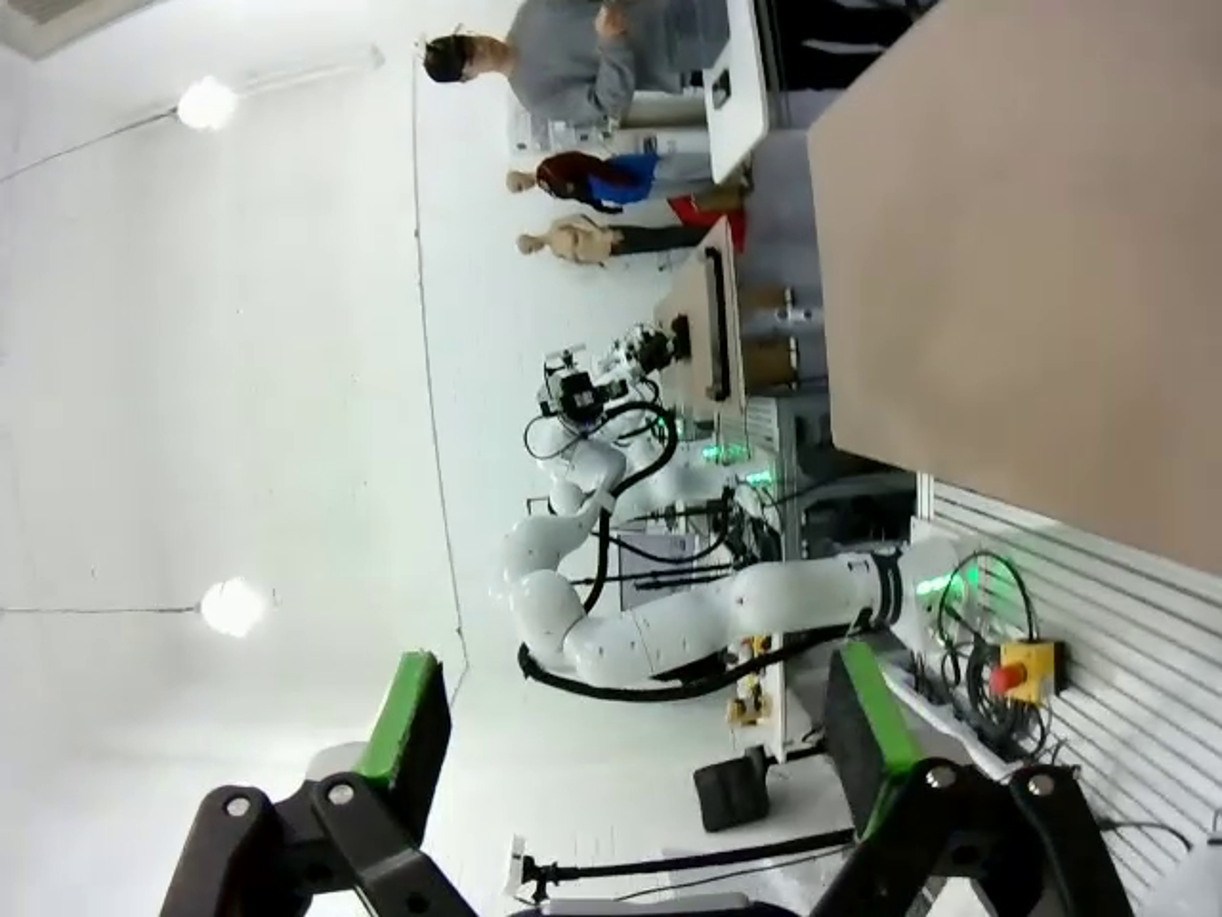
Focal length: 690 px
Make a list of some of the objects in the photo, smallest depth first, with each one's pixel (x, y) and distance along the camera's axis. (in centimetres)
- yellow emergency stop box: [1043, 663], 73.9 cm
- white desk: [734, 130], 166.0 cm
- mannequin: [608, 186], 429.7 cm
- mannequin: [577, 239], 469.0 cm

